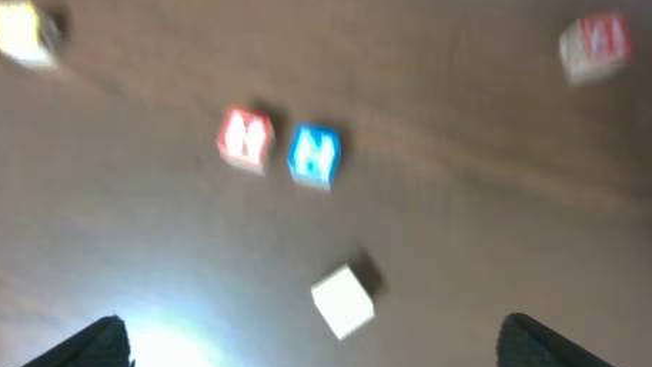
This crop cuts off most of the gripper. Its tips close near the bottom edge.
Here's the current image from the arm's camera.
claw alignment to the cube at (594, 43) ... right by 7.7 inches / up by 1.0 inches
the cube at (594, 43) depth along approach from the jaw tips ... 10.1 inches
